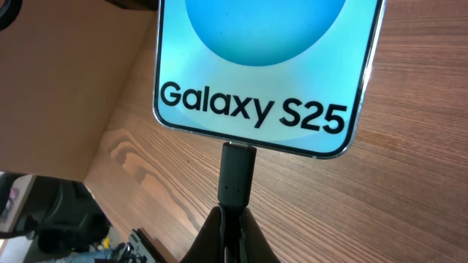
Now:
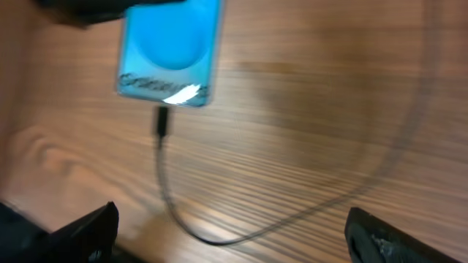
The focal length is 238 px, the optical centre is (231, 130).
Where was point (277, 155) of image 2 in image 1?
[360, 235]
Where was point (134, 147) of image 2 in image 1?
[206, 176]
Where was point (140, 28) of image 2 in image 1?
hidden
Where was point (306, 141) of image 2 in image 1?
[400, 230]
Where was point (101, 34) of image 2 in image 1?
hidden
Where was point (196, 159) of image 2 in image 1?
[266, 208]
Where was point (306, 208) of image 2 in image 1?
out of view
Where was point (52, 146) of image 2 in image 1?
[133, 151]
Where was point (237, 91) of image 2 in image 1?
hidden
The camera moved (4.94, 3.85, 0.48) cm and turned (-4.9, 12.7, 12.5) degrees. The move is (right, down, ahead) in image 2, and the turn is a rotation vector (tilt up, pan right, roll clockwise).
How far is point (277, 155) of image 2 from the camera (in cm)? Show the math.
In image 1: (360, 235)
Lens distortion: small
With the camera's turn undone = (360, 235) rotated by (4.9, -12.7, -12.5) degrees = (311, 182)
Parallax in x = 311 - 277 = 34 px
Pixels from centre = 311 - 231 = 80 px
Depth = (focal length * move right - pixels from centre * move ahead) / parallax = (238 * 4.94 - 80 * 0.48) / 34 = (1175.72 - 38.4) / 34 = 1137.32 / 34 = 33.5 cm
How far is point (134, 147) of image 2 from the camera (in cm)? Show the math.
In image 1: (206, 176)
Lens distortion: small
With the camera's turn undone = (206, 176) rotated by (4.9, -12.7, -12.5) degrees = (161, 167)
Parallax in x = 161 - 134 = 27 px
Pixels from centre = 161 - 231 = -70 px
Depth = (focal length * move right - pixels from centre * move ahead) / parallax = (238 * 4.94 - (-70) * 0.48) / 27 = (1175.72 - (-33.6)) / 27 = 1209.32 / 27 = 44.8 cm
